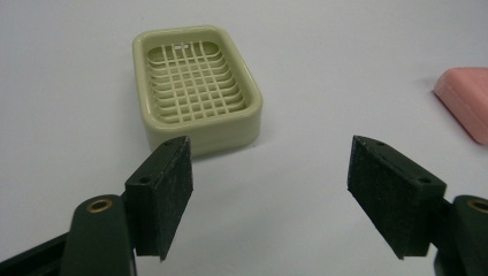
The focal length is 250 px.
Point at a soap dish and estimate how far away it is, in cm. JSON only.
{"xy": [200, 99], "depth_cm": 19.6}
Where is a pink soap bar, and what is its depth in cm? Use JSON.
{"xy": [462, 85], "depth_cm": 22.0}
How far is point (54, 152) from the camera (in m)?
0.17
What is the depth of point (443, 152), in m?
0.20
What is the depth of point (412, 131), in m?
0.21
